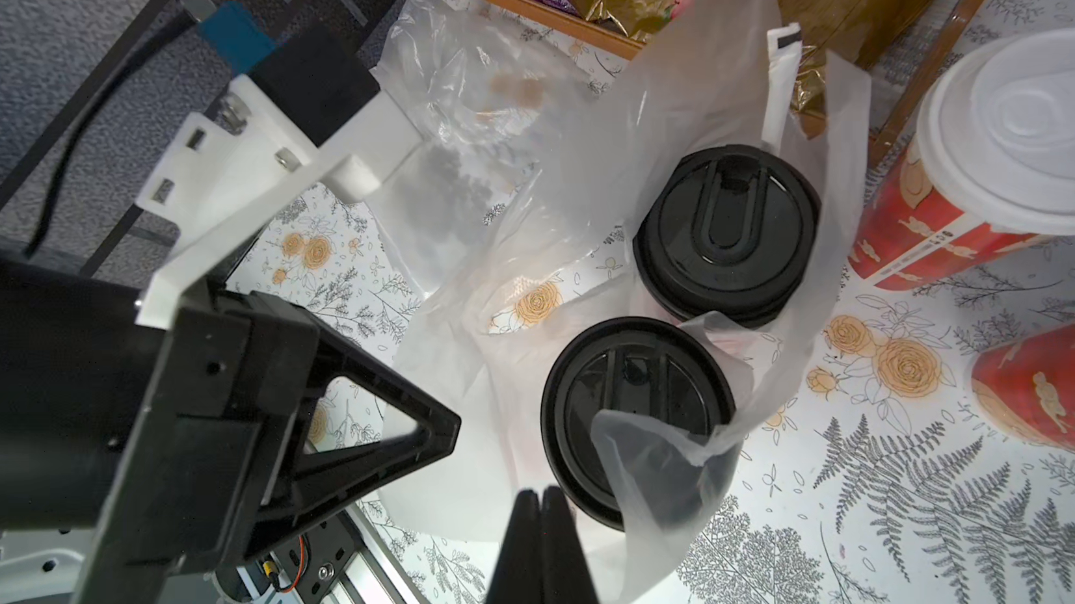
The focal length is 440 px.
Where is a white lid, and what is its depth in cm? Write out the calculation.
Position in the image: (1033, 132)
Edges: (1035, 34), (1035, 232)
Span in pixels = 232 − 34 = 198 px
Physical span ≈ 8.1 cm
Depth = focal length × physical span ÷ span in pixels = 440 × 8.1 ÷ 198 = 18.0 cm
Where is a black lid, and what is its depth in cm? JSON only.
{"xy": [726, 235], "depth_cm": 21.1}
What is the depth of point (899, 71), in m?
0.370
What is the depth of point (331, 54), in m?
0.128
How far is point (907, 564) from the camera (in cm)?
29.1
